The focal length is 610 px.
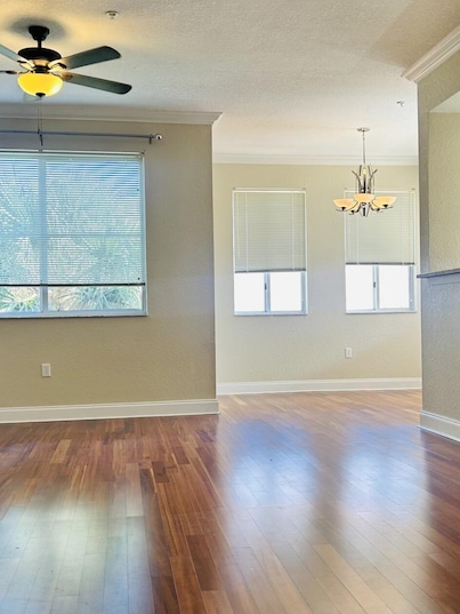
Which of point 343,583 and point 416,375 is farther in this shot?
point 416,375

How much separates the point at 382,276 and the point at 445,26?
4192 millimetres

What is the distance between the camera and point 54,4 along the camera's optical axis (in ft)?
12.2

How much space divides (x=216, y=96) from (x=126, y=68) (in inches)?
39.2

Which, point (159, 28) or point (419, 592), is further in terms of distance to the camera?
point (159, 28)

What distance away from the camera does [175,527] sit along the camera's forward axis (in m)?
2.67

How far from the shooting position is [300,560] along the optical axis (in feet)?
7.46

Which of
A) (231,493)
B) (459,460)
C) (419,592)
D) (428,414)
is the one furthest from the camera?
(428,414)

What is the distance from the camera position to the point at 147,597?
2006mm

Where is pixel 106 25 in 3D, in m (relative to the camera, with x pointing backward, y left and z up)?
(-4.04, 0.82, 1.86)

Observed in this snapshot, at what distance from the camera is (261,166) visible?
7.69 metres

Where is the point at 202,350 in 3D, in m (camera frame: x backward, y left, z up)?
(-6.03, 0.27, -0.43)

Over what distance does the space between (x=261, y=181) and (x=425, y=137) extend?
3.16m

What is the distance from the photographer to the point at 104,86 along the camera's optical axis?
13.4 feet

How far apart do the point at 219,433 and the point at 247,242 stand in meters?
3.29

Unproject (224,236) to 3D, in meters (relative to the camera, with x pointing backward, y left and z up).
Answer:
(-7.62, 0.07, 0.89)

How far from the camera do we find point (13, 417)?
227 inches

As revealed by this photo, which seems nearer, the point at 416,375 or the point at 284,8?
the point at 284,8

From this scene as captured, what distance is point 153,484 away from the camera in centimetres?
341

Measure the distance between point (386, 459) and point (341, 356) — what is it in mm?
3923

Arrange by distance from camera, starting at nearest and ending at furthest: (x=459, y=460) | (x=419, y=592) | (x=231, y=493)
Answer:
(x=419, y=592) < (x=231, y=493) < (x=459, y=460)

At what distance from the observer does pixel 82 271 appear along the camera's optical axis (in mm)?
5899

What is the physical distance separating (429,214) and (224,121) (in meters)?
2.60
